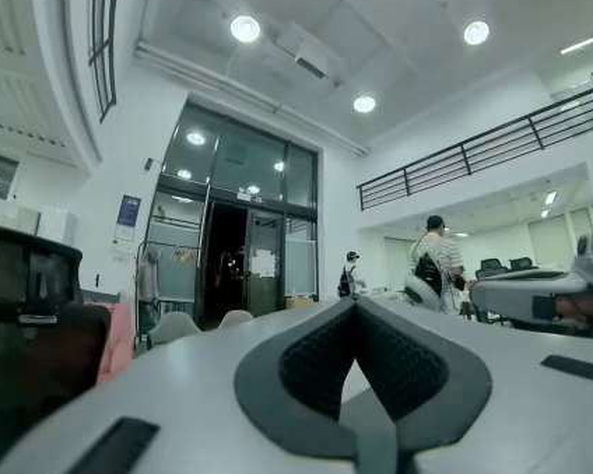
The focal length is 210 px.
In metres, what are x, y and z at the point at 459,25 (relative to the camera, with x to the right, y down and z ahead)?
(3.199, -4.458, 2.182)

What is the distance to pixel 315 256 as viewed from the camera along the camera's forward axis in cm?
526.7

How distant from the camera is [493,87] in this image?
2646mm

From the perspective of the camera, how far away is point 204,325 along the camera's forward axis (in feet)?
12.705

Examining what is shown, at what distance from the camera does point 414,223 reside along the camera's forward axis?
5.009m

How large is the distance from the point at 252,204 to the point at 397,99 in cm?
478.7

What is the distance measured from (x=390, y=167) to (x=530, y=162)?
336.3cm

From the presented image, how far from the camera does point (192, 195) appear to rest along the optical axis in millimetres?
3909

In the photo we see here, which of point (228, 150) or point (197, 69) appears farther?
point (228, 150)

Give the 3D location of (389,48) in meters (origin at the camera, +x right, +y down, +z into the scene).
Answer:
(1.914, -4.331, 3.326)

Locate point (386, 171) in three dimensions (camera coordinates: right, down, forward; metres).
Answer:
(2.384, -1.748, 5.102)

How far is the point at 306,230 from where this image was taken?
17.381 ft

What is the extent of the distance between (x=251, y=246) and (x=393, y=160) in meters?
4.167

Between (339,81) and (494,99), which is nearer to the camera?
(494,99)

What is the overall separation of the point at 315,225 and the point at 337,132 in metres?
2.945

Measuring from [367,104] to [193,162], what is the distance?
399.7 centimetres

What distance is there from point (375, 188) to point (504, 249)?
5.663 meters

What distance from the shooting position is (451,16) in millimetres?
2071

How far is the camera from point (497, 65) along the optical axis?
7.817ft

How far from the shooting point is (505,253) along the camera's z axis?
17.655 ft

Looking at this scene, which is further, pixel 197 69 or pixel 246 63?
pixel 246 63
